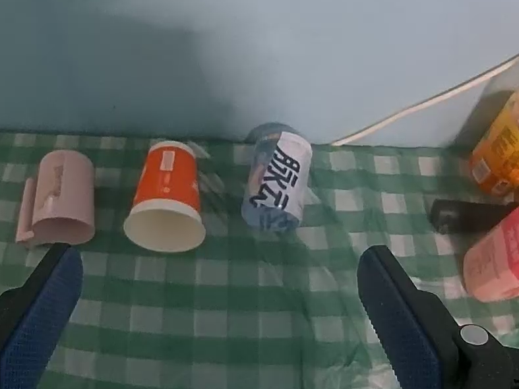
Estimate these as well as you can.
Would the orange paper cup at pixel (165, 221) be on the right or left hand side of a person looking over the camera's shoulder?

left

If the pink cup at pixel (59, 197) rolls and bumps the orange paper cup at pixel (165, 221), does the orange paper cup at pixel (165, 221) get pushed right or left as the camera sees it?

right

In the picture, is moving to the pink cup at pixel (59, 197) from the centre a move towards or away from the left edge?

towards

